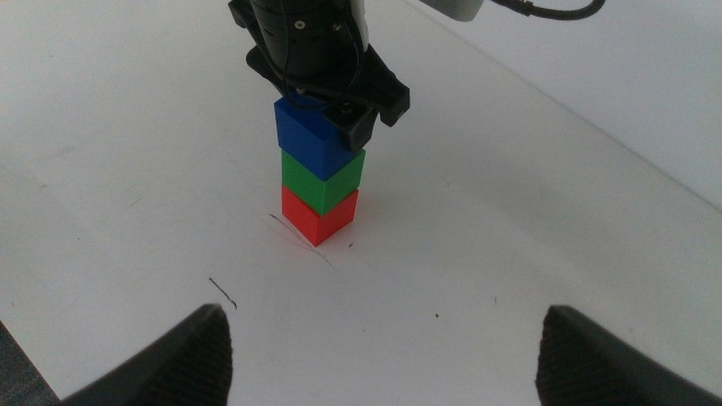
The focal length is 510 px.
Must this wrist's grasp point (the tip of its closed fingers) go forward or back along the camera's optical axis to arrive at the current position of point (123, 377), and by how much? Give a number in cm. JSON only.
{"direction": "back", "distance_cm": 3.7}

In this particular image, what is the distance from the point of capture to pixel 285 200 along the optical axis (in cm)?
47.0

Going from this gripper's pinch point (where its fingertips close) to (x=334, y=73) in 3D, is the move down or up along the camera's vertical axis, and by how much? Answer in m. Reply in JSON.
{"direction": "up", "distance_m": 0.112}

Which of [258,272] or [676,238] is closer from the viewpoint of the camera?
[258,272]

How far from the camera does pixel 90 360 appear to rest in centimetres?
39.7

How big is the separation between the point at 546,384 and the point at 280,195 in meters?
0.415

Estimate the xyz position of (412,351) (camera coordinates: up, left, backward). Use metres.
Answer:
(-0.123, -0.050, -0.432)

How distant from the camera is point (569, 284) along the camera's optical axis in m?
0.489

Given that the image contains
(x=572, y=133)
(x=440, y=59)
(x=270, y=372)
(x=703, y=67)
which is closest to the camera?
(x=270, y=372)

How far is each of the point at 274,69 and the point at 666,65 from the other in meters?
0.435

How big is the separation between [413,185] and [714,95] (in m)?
0.315

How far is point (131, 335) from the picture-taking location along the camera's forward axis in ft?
1.351

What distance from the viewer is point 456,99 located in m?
0.626

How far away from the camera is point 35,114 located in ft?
1.754

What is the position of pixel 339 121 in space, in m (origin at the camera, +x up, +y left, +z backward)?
(0.057, 0.010, -0.344)

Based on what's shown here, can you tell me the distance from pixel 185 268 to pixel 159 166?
12.3 centimetres

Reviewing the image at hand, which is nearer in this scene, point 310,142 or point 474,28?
point 310,142

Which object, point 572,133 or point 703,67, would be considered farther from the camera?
point 572,133

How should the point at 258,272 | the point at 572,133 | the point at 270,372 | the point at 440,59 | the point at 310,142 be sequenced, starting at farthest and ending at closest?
the point at 440,59 → the point at 572,133 → the point at 258,272 → the point at 270,372 → the point at 310,142

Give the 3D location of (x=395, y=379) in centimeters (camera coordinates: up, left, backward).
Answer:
(-14.2, -3.4, -41.6)

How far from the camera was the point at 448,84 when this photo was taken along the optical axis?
25.27 inches

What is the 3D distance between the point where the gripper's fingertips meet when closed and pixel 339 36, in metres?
0.207

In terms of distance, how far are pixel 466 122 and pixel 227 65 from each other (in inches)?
11.57

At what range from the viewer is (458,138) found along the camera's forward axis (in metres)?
0.588

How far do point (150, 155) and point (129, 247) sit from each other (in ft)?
0.360

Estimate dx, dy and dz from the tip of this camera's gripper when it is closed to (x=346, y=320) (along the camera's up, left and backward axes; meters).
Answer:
(-0.068, 0.013, -0.322)

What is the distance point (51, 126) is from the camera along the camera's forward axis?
0.527 meters
